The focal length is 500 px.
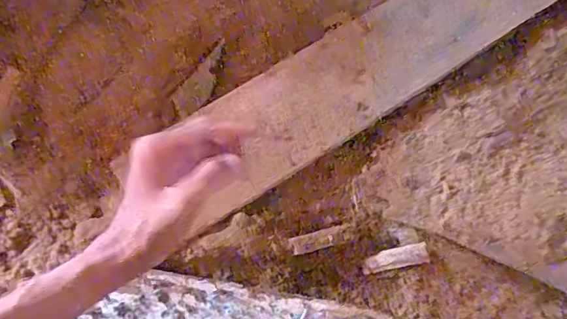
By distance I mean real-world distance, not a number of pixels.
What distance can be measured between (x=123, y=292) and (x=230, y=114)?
206mm

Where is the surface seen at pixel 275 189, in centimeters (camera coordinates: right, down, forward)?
(-0.9, 3.3, 54.2)

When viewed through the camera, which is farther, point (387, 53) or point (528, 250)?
point (387, 53)

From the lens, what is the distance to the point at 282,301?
48.6 cm

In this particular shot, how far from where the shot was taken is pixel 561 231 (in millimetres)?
522

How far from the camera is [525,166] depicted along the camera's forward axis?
56.6 centimetres

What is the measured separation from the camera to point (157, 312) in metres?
0.471

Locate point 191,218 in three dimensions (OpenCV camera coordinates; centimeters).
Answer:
(-9.4, 5.9, 51.1)

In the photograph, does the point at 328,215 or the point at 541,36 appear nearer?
the point at 328,215

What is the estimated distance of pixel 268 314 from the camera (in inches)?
18.93

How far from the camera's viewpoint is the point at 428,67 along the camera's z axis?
594 millimetres

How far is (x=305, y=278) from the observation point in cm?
53.9

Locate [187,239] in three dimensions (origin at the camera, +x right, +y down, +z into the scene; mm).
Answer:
(-97, 81, 507)

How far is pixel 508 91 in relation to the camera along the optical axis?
602mm

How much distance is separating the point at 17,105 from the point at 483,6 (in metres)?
0.565

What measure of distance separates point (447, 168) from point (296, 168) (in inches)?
6.61

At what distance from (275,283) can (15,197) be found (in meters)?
0.293

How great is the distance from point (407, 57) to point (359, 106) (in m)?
0.088

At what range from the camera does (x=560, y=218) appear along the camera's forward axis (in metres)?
0.528

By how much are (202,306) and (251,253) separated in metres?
0.073
